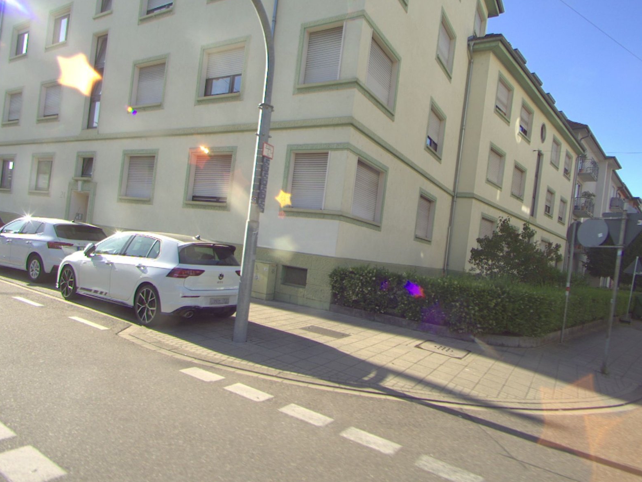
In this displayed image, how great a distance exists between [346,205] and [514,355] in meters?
4.91

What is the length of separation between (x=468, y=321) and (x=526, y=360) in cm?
120

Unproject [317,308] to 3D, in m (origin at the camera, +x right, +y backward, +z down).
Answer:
(-0.09, -9.83, 1.59)

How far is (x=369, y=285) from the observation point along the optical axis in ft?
29.7

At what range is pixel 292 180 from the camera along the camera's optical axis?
10.8 meters

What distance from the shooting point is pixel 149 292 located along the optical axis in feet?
21.4

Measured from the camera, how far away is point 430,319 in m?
8.45

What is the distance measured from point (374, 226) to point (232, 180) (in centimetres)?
430

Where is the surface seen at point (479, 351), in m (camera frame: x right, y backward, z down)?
(2.98, -7.48, 1.99)

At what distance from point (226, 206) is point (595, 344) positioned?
10739 millimetres

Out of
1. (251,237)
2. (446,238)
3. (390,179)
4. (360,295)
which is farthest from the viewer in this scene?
(446,238)

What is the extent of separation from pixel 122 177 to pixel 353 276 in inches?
394

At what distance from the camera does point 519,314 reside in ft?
26.3

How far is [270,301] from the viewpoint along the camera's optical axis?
1044 cm

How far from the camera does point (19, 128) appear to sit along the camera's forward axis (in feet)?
64.1

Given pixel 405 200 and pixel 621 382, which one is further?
pixel 405 200

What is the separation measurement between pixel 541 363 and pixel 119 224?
45.1 ft

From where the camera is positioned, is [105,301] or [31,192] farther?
[31,192]

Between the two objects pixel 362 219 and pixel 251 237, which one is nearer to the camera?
pixel 251 237

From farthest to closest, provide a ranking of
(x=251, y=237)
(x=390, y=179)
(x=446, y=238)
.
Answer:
(x=446, y=238)
(x=390, y=179)
(x=251, y=237)

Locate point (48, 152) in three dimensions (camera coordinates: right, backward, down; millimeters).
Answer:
(-11772, -17871, -3668)

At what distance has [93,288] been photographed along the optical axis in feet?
24.1

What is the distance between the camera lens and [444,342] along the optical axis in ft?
25.4
